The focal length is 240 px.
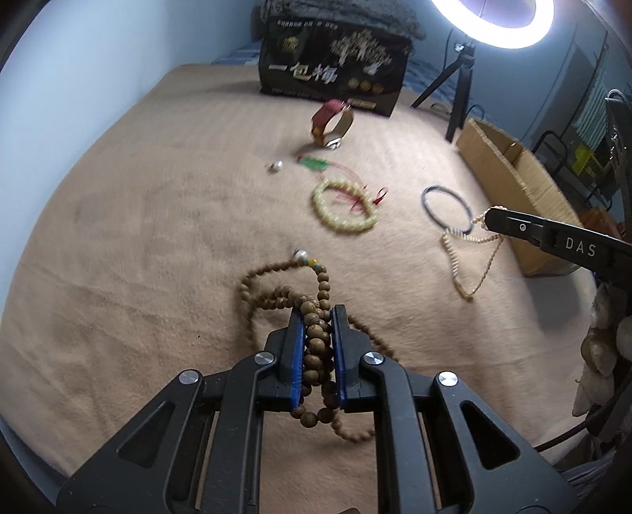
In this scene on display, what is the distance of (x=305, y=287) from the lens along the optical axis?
17.3cm

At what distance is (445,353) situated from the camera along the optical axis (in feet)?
0.509

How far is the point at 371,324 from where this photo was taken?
163 mm

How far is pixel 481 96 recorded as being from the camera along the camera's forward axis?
1250 mm

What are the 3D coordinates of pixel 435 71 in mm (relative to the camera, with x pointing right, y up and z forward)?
(653, 978, 954)

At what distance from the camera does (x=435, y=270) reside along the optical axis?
195 millimetres

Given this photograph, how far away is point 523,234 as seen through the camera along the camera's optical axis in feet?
0.423

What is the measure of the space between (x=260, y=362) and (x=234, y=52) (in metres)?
0.979

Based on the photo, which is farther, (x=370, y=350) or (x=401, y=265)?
(x=401, y=265)

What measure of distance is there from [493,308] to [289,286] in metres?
0.188

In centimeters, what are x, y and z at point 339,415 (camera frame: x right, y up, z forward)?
(1.4, -10.4, 12.6)

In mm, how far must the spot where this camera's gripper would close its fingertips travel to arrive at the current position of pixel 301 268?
55

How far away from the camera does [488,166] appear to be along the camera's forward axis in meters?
0.260

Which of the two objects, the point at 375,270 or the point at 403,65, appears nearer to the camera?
the point at 375,270

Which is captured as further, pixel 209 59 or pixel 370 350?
pixel 209 59

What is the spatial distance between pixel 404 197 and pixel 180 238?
218 mm

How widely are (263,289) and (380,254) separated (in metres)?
0.098

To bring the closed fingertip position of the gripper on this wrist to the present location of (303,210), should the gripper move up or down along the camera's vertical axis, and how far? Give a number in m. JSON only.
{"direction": "up", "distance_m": 0.068}

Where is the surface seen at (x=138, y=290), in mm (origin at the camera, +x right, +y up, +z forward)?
(-137, -31, 148)

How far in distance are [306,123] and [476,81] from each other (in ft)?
5.919

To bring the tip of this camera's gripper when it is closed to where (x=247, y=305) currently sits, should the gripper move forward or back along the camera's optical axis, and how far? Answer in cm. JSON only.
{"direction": "forward", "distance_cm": 2.9}

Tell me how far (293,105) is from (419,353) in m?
0.366

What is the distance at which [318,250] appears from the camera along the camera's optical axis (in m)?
0.191

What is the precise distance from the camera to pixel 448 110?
0.474 meters

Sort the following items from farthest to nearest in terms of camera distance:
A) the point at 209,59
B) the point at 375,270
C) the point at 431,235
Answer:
1. the point at 209,59
2. the point at 431,235
3. the point at 375,270

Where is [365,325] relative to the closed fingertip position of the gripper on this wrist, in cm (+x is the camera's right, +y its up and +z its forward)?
(3.4, -1.8, 3.1)

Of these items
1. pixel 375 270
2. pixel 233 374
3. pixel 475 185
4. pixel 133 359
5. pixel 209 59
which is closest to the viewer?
pixel 233 374
